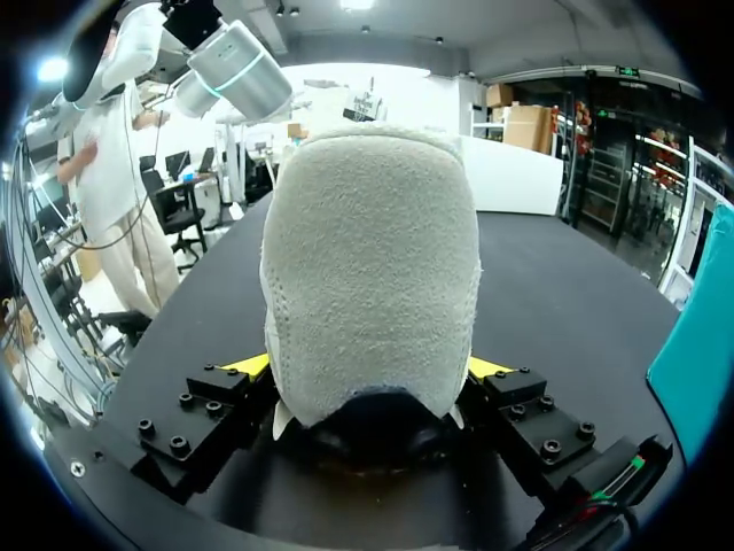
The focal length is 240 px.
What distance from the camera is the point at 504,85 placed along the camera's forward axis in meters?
3.032

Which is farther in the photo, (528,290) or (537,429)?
(528,290)

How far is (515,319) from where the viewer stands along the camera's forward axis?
165 millimetres

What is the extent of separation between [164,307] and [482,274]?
31.7cm

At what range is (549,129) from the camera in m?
2.093

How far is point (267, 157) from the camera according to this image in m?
3.673

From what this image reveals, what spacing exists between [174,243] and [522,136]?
4.324 metres

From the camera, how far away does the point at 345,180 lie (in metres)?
0.054

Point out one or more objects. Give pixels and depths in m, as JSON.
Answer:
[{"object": "white shoe", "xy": [369, 254], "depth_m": 0.056}]

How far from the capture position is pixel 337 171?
0.054 metres

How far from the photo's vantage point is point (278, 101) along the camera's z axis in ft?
1.000

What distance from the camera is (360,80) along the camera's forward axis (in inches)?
50.96

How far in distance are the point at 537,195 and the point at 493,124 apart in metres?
4.294

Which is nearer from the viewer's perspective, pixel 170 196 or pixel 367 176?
pixel 367 176

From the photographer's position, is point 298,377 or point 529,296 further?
point 529,296

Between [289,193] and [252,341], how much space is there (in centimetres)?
12.8

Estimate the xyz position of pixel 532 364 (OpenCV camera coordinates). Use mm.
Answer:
(108, 62, 125)

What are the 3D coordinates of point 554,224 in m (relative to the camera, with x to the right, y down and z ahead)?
(0.404, -0.101, 0.409)
